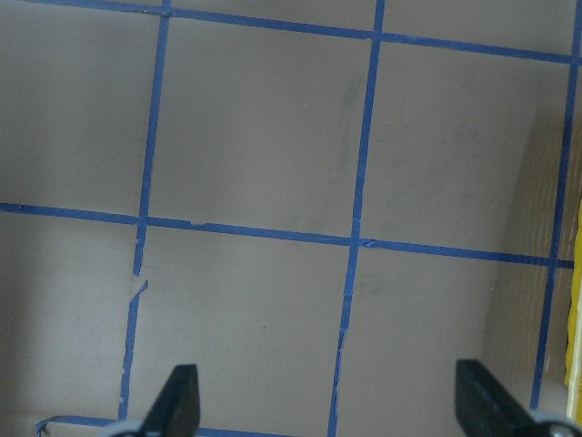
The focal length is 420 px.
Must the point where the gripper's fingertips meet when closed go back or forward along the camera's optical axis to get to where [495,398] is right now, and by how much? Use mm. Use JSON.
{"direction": "back", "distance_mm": 42}

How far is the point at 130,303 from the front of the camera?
0.481 meters

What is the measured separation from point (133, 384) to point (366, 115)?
1.337 ft

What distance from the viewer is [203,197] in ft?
1.574

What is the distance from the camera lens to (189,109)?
0.477 meters

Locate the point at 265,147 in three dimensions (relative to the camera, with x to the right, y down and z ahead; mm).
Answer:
(-31, -82, 480)

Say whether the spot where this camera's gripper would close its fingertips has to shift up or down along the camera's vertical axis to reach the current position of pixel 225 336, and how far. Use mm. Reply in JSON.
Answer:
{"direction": "down", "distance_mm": 75}

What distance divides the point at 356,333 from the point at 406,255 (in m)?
0.107

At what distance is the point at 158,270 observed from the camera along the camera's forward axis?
48.1 centimetres

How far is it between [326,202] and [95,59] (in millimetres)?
306

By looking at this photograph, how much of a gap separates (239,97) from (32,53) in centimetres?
23.7

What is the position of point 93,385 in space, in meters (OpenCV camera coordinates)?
(-0.228, 0.189, 0.482)

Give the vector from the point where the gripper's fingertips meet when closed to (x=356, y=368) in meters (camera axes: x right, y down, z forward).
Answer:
(0.062, 0.114, 0.329)

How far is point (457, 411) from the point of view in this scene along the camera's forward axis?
147 millimetres

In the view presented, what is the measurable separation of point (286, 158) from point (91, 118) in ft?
0.736

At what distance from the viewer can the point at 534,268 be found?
493 millimetres

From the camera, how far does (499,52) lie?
485mm

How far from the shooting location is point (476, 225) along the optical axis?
48.9 cm

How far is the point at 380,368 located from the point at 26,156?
0.470 m

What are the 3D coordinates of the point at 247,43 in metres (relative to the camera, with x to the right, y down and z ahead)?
(-0.050, -0.200, 0.477)

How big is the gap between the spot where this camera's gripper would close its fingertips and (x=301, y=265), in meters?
0.325

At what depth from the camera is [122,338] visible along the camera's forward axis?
48.2cm
